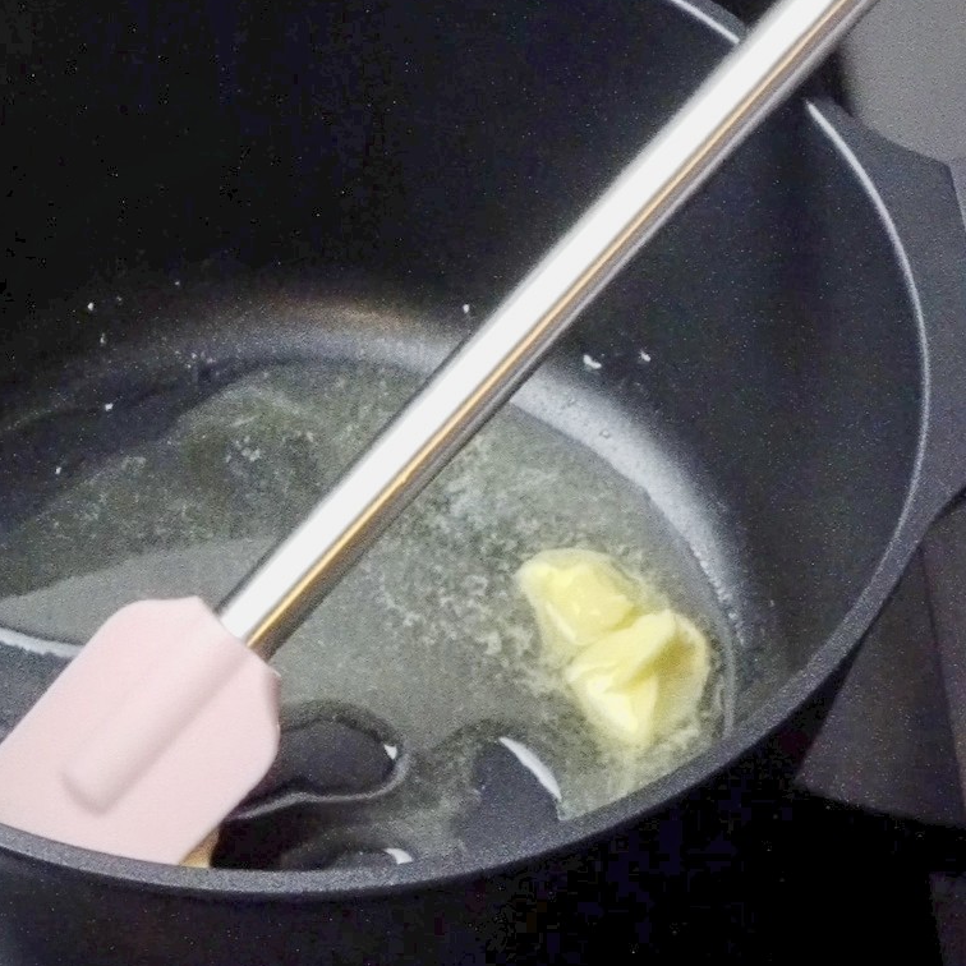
For the melting butter at (616,648), the width is 2.5 cm.
From the image, the width of the butter chunk at (642,679) is estimated at 2.3 cm.
The estimated width of the pink spatula head at (138,737) is 5.5 cm.
A straight line from the butter chunk at (642,679) to the pink spatula head at (138,737) would be 10.4 cm long.
In camera coordinates, the pink spatula head at (138,737) has a depth of 51.9 cm.
In real life, the melting butter at (616,648) is about 4.4 cm long.
